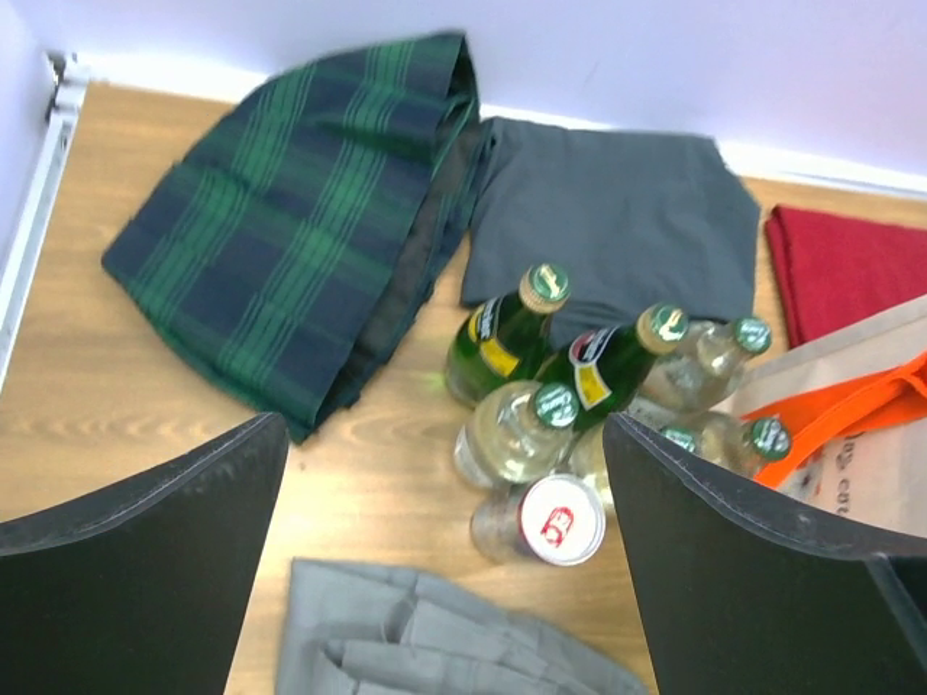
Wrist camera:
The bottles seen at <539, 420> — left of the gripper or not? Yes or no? No
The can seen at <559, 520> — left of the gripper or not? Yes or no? No
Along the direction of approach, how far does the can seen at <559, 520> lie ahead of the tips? 6 cm
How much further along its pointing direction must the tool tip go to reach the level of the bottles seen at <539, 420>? 9 cm
